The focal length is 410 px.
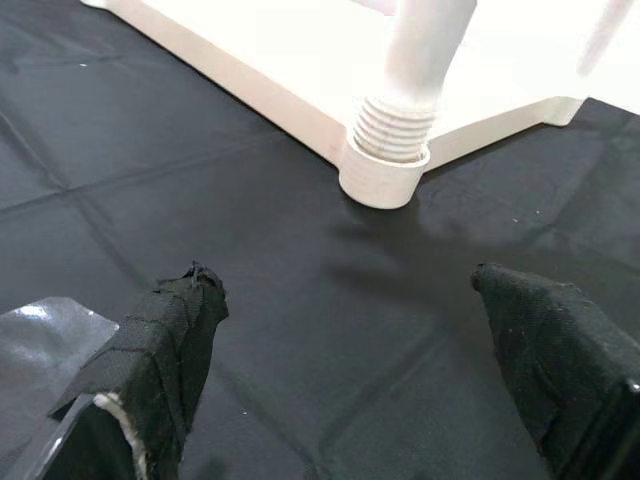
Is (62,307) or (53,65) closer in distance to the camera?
(62,307)

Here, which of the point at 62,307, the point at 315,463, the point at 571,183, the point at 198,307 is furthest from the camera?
the point at 571,183

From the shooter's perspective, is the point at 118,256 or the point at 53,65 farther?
the point at 53,65

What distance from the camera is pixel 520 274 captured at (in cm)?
8.8

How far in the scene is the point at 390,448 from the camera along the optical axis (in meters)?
0.142

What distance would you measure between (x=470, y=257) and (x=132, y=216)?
184mm

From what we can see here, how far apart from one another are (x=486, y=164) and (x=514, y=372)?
0.898 ft

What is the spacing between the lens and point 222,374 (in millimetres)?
153

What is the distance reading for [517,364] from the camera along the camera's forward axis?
83 millimetres

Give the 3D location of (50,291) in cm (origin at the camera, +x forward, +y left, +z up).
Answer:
(16.3, 11.1, -2.1)

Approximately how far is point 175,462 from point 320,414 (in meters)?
0.083

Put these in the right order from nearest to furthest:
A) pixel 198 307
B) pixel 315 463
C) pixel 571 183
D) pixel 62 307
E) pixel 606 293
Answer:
1. pixel 198 307
2. pixel 315 463
3. pixel 62 307
4. pixel 606 293
5. pixel 571 183

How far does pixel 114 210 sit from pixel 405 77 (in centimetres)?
16.8

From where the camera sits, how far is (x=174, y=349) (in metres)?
0.070

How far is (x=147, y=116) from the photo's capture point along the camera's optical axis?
28.9 centimetres

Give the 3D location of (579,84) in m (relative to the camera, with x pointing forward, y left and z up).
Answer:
(0.439, -0.280, 0.169)

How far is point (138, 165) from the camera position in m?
0.242

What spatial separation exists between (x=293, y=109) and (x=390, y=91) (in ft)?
0.327

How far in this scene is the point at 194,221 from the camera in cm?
21.3

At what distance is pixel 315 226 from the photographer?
22.7 centimetres

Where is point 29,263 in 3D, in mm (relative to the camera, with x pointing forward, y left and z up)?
(172, 126, -11)

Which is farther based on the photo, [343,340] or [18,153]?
[18,153]

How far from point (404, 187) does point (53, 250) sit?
0.186 m
